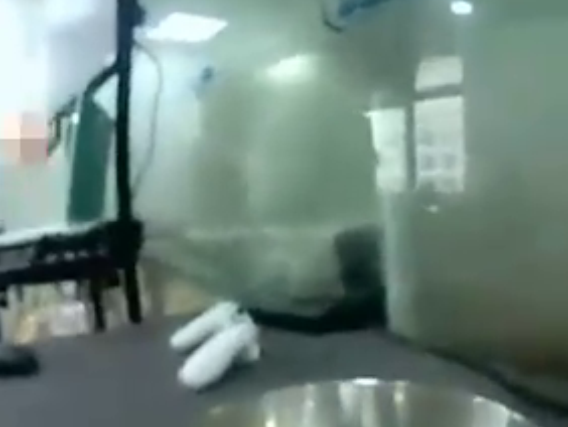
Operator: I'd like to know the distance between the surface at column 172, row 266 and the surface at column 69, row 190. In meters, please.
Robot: 0.701m
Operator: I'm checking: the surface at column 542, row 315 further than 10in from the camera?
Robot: yes
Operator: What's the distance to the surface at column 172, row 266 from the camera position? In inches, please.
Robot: 53.9in
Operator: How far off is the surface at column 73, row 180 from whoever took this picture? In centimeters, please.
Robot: 71.6cm
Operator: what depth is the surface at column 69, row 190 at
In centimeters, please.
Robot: 70.5cm
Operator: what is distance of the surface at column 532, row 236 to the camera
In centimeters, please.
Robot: 44.2cm
